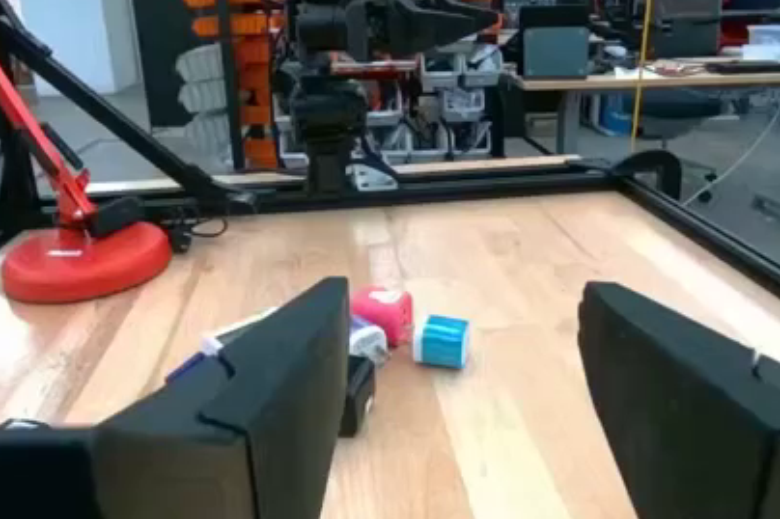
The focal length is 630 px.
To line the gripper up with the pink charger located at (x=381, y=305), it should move 26 millimeters left and 172 millimeters down.
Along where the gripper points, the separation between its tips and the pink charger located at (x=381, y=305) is 294 millimeters.
